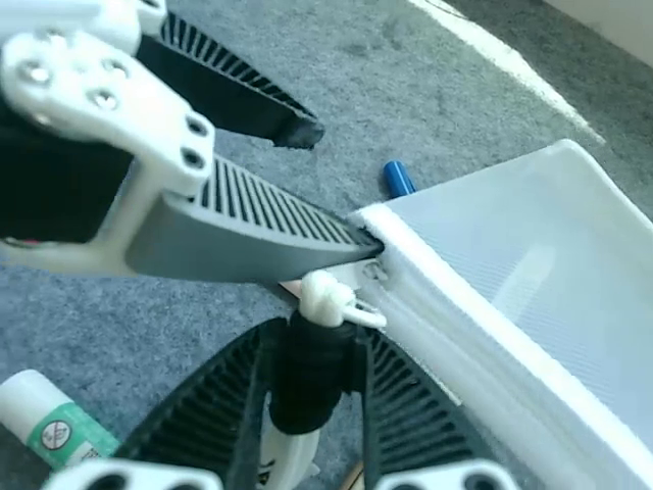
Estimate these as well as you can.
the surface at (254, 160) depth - 26 cm
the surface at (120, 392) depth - 19 cm
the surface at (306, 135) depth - 17 cm
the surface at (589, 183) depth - 28 cm
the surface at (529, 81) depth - 34 cm
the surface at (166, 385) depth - 19 cm
